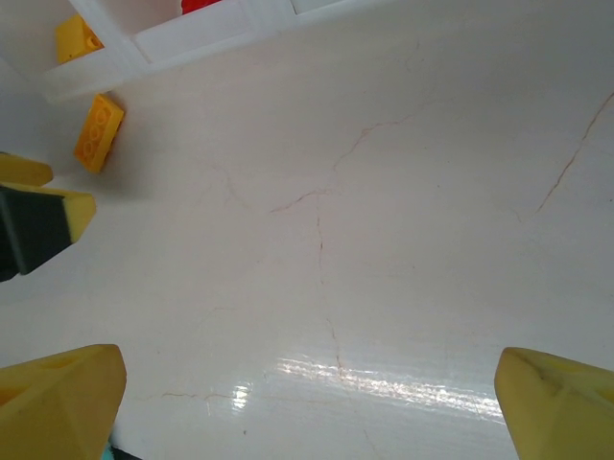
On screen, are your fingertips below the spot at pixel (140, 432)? No.
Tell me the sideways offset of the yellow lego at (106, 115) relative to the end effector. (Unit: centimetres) About 17.5 centimeters left.
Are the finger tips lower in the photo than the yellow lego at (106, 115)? Yes.
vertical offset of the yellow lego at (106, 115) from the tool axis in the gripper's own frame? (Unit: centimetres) Go 1.6 centimeters up.
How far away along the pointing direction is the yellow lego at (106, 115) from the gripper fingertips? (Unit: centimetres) 26.1 centimeters from the fingertips.
